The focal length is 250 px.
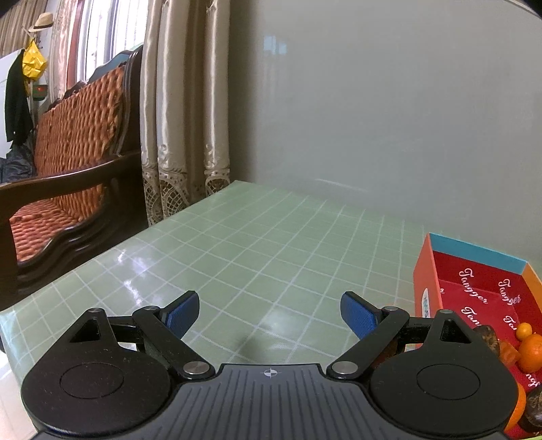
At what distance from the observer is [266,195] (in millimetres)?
494

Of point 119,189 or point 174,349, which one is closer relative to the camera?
point 174,349

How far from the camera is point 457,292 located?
24.2 centimetres

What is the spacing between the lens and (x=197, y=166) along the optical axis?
0.578 m

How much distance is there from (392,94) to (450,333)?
1.517 feet

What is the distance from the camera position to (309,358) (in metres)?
0.180

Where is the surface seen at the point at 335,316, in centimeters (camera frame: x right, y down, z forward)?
(6.1, 7.7, 22.2)

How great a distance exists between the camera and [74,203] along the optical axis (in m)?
0.734

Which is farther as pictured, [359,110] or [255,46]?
[255,46]

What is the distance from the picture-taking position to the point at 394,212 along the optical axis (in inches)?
18.73

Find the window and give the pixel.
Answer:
[98,44]

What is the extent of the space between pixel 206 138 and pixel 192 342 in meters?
0.473

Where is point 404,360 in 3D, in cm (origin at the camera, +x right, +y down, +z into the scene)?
(3.9, 3.7, 5.9)

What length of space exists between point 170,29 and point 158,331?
0.585 meters

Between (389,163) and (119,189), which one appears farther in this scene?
(119,189)

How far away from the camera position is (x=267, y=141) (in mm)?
561

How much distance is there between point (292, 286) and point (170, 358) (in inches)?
8.03

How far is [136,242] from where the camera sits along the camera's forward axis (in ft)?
1.032
